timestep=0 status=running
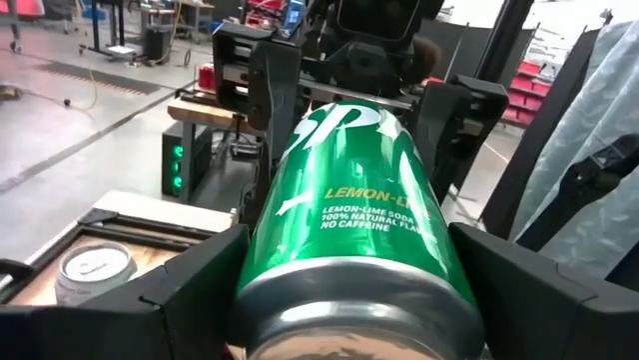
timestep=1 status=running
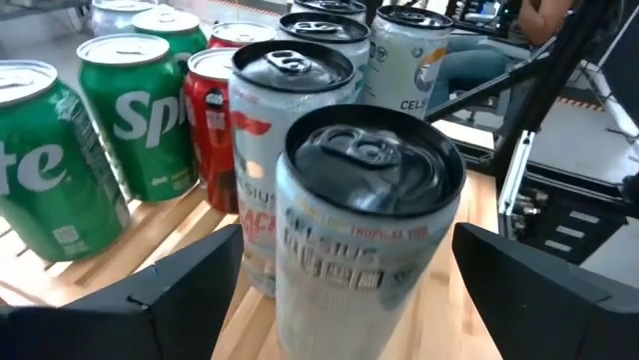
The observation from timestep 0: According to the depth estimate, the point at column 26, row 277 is 0.56 m from the camera.
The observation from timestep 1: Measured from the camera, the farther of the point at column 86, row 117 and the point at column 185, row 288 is the point at column 86, row 117.
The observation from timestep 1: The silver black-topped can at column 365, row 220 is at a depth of 0.08 m.
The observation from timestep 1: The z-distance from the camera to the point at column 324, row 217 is 0.09 m.
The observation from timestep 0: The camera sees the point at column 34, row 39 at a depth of 4.85 m.
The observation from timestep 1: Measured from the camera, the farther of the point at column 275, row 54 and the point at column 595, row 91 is the point at column 595, row 91.
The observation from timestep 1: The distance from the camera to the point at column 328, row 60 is 0.14 m.
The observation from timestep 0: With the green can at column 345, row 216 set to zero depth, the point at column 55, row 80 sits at 3.67 m.
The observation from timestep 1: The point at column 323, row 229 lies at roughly 0.09 m from the camera.
